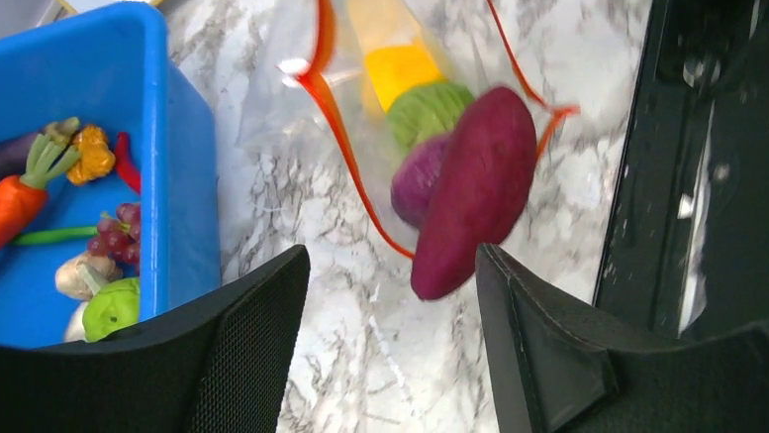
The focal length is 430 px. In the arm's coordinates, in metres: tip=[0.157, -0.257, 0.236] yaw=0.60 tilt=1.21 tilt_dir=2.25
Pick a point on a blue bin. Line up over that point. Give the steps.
Blue bin: at (86, 66)
Where the gripper would land: (421, 279)
Error right in the picture ≈ -0.331 m
Error up in the picture ≈ 0.221 m
Picture right, in the arm's axes = (cos(yaw), sin(yaw)) = (cos(0.60), sin(0.60)) = (0.825, 0.565)
Picture up, in the arm's axes = (-sin(yaw), cos(yaw)) = (-0.565, 0.825)
Move = error right × picture right + error up × picture up = -0.331 × (0.825, 0.565) + 0.221 × (-0.565, 0.825) = (-0.398, -0.005) m
Target = tip + move = (0.157, -0.257) + (-0.398, -0.005) = (-0.241, -0.262) m
Length of the move = √((-0.398)² + (-0.005)²) = 0.398 m
Lined up to begin with (within 0.02 m)? 0.398 ≥ 0.02, so no
